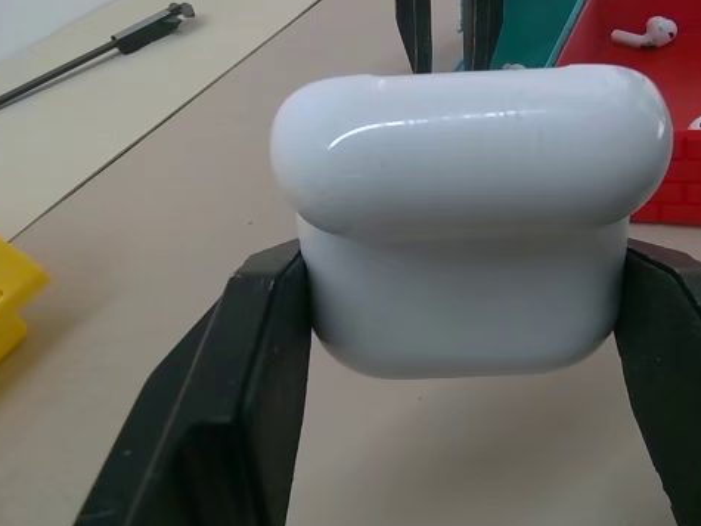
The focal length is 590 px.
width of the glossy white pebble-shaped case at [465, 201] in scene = 4.5 centimetres
